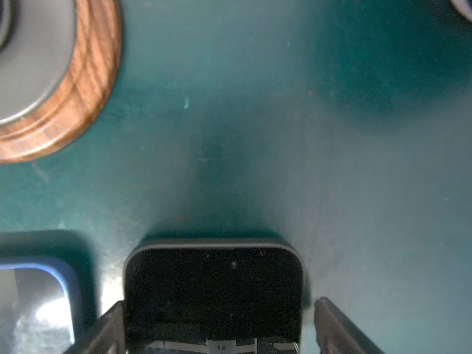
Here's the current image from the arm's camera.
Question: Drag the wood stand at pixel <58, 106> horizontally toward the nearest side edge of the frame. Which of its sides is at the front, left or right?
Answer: Left.

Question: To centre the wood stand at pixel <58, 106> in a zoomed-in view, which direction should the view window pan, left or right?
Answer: Left.

